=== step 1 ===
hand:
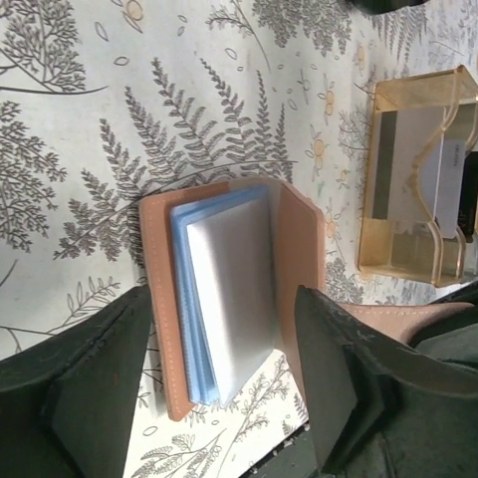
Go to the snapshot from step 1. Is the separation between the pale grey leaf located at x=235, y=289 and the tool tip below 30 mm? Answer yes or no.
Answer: no
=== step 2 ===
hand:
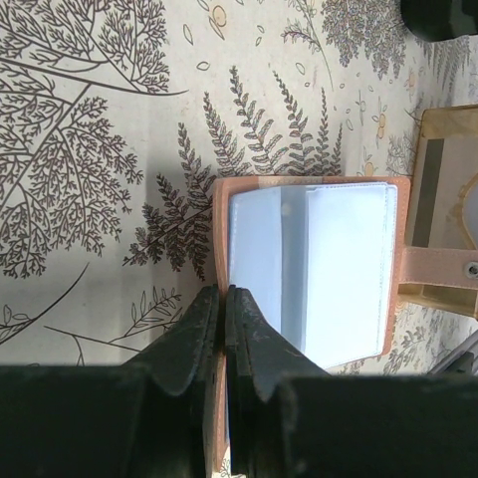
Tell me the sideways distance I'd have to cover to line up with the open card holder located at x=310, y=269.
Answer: 39 mm to the right
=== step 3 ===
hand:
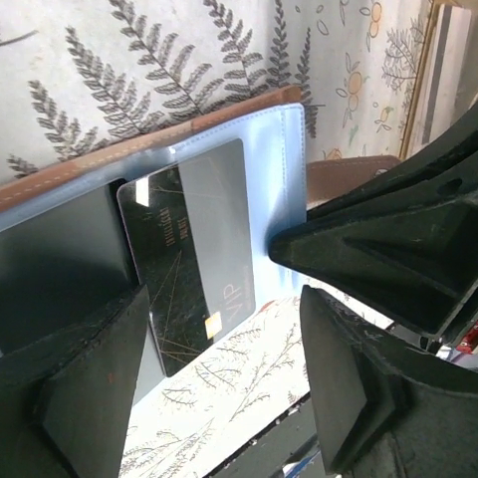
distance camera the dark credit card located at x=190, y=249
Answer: 161 mm
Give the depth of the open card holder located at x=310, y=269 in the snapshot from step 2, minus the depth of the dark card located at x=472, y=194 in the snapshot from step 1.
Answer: -229 mm
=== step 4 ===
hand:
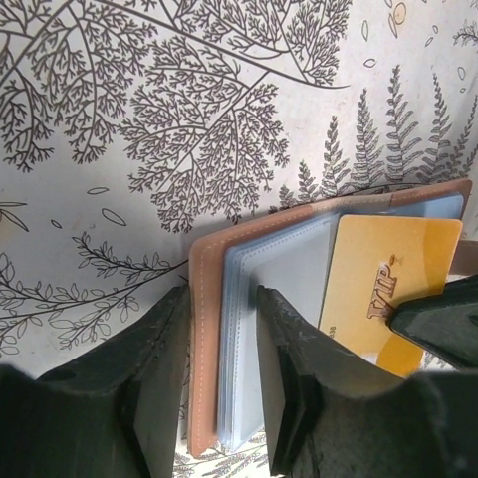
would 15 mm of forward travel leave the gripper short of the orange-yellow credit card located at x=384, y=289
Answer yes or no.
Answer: yes
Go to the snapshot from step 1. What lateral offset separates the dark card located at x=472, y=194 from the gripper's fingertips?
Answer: 245 mm to the right
